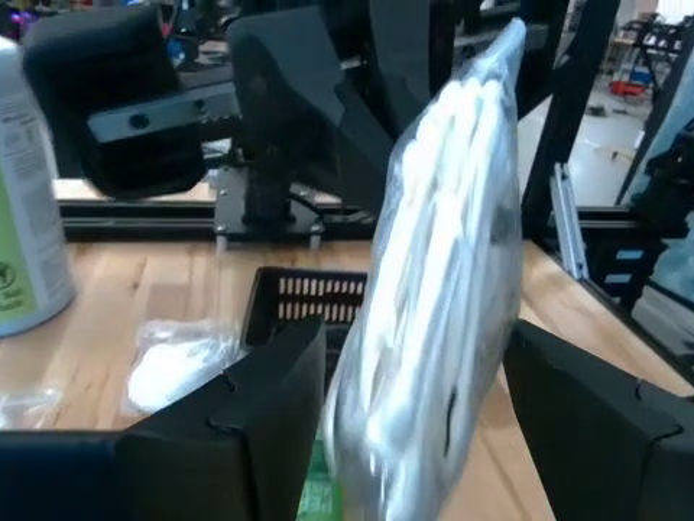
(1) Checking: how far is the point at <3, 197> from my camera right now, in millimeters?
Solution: Approximately 352 mm.
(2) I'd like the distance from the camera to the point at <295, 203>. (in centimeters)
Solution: Approximately 60.5 cm.
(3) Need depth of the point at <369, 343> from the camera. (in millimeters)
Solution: Approximately 79 mm.
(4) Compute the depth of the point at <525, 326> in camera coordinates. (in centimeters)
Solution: Approximately 9.7 cm.
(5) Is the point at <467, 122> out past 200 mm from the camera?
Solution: No.
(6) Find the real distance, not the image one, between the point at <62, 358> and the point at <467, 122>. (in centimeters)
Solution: Approximately 39.5 cm.
